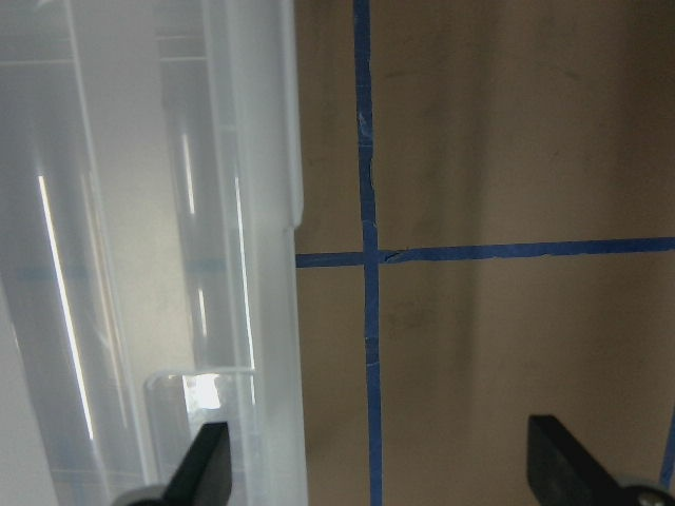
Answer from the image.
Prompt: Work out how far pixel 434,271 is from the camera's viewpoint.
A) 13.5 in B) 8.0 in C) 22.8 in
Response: A)

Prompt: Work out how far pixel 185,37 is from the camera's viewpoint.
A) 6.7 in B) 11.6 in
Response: B)

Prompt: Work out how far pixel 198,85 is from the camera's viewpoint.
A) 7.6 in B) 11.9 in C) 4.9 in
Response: B)

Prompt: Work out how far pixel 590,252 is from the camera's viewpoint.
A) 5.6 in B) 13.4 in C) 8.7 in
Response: B)

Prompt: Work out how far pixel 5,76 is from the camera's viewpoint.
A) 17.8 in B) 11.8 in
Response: B)

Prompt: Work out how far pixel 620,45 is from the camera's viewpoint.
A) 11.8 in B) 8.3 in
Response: A)

